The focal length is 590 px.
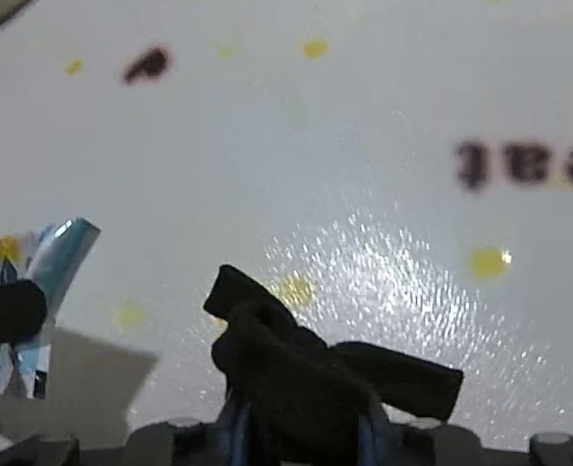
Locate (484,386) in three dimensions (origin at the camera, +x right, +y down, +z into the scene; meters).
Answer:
(0.069, 0.053, 0.193)

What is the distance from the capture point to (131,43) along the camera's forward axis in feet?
1.17

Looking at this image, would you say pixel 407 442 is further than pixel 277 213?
No

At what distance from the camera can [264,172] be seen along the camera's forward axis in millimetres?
269

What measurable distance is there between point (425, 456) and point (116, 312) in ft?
0.63

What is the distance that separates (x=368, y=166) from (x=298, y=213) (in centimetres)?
3.7

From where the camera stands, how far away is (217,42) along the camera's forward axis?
329 mm

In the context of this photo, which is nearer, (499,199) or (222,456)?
(222,456)

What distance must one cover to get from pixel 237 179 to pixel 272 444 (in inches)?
6.62

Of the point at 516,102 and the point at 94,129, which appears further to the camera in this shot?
the point at 94,129

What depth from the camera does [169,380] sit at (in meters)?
0.23

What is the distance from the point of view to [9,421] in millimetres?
242

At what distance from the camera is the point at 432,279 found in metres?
0.22

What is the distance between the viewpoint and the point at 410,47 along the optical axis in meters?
0.28

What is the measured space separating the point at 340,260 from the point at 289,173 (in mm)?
52

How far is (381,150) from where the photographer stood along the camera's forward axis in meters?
0.26

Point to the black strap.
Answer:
[319, 376]

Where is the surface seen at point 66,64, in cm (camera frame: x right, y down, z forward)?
(-14.7, -11.3, 36.8)
